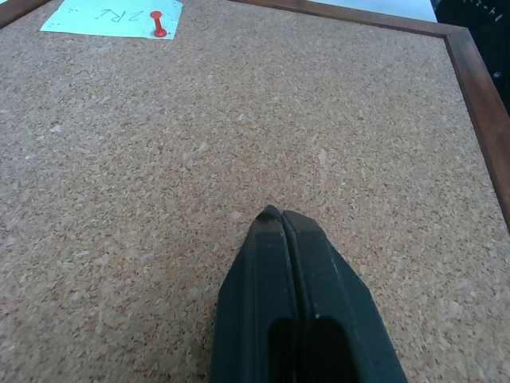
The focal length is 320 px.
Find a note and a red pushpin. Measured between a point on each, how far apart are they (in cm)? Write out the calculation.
Note: at (98, 17), depth ≈ 19.0 cm
Red pushpin: at (160, 32), depth ≈ 18.4 cm
Difference in the image plane ≈ 4.3 cm
Depth difference = 19.0 − 18.4 = 0.6 cm
Straight-line distance = √(difference in the image plane² + depth difference²) = √(4.3² + 0.6²) = 4.3 cm
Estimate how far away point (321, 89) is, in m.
0.159
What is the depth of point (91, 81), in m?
0.150
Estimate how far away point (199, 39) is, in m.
0.183
